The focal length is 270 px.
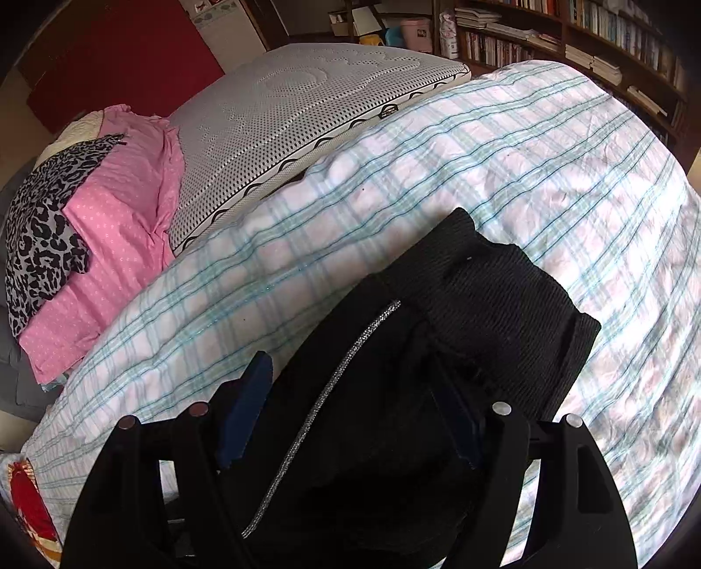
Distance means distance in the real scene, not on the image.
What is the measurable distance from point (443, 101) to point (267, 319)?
20.4 cm

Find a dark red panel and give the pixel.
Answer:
(114, 52)

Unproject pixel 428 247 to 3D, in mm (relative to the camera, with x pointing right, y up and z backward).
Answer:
(37, 18, -119)

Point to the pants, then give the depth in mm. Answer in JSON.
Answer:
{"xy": [376, 437], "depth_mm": 101}

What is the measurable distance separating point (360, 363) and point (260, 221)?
113 mm

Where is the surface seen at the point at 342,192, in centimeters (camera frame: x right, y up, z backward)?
(-0.3, 5.8, -15.7)

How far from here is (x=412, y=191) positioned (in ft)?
0.48

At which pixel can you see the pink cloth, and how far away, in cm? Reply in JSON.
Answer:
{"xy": [118, 245], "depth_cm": 42.7}

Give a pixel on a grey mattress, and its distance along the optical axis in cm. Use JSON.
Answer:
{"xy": [307, 117], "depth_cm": 61.2}

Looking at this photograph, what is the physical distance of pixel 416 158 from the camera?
152 mm

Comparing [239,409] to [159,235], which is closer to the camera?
[239,409]

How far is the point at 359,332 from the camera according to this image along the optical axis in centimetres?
11.1

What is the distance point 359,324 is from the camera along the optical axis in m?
0.11

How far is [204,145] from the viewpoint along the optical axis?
0.76m

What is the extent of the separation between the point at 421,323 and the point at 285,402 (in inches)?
2.70

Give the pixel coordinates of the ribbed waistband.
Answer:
(500,307)

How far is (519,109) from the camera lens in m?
0.15

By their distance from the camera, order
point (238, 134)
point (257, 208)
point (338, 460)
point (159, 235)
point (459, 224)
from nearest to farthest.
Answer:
point (338, 460) → point (459, 224) → point (257, 208) → point (159, 235) → point (238, 134)

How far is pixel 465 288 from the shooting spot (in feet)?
0.36

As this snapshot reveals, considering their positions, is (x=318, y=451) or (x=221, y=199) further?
(x=221, y=199)

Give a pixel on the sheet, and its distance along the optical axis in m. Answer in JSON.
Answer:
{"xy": [547, 166], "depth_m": 0.127}

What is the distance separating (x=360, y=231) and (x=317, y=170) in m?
0.06

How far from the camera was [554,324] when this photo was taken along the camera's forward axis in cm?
9.8
